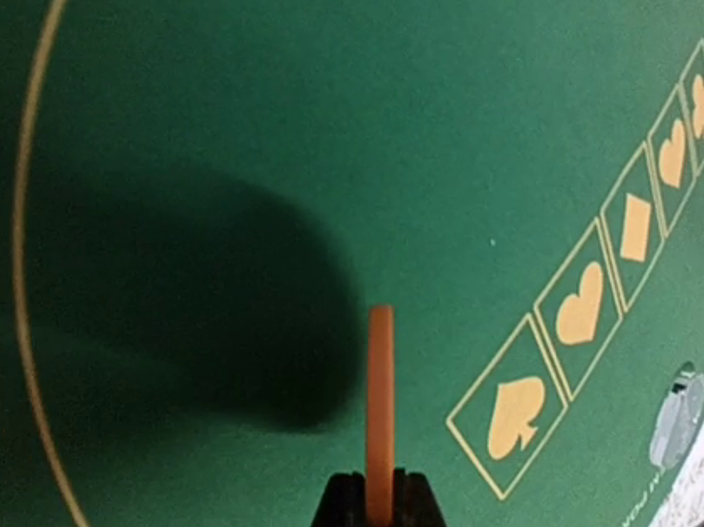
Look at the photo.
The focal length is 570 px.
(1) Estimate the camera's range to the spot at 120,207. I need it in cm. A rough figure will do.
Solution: 9 cm
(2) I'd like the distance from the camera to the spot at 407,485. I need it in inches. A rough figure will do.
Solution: 3 in
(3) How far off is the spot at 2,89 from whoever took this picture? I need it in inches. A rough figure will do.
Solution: 3 in
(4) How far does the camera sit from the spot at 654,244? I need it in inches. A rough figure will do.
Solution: 9 in
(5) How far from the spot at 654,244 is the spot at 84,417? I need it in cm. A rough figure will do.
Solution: 22 cm
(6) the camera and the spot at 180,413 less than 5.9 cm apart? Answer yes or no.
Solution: no
